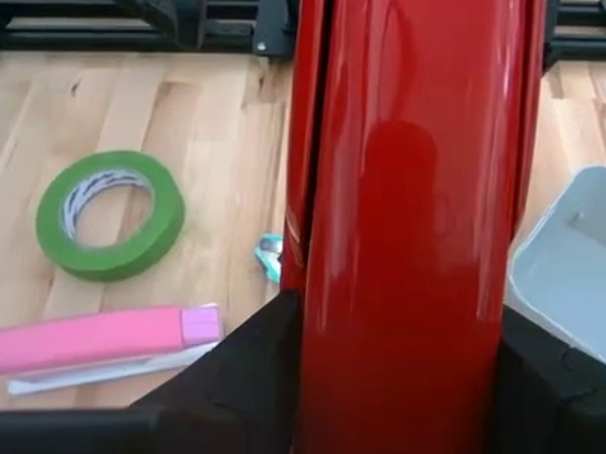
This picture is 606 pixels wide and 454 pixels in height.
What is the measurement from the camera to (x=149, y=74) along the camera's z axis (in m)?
0.537

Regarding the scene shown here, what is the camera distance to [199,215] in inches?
17.73

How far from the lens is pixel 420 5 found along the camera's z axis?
0.071 meters

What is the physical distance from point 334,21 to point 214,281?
36.0 centimetres

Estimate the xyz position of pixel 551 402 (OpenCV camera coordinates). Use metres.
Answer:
(0.032, 0.023, 0.062)

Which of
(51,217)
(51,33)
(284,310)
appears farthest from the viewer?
(51,33)

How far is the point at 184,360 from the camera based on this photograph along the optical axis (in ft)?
1.214

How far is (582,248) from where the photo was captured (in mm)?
406

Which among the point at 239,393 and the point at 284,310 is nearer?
the point at 239,393

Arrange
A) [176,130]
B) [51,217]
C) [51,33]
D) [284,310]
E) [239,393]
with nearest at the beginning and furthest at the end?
[239,393] < [284,310] < [51,217] < [176,130] < [51,33]

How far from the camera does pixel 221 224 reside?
44.5 centimetres

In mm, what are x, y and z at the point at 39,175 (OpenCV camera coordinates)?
(-253, -50, 482)

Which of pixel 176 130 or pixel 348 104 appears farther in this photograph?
pixel 176 130

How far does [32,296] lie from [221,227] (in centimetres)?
16.7

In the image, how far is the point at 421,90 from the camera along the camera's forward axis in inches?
2.80

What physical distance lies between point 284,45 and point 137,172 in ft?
0.657

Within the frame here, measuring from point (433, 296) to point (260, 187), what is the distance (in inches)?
15.56

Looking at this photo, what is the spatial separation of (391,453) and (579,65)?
0.562 m

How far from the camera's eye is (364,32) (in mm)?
73

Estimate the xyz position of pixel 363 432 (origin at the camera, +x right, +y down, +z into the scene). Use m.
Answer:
(0.010, 0.032, 0.077)

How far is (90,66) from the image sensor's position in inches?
21.53

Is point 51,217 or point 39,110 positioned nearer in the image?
point 51,217

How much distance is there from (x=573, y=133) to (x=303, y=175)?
1.566ft
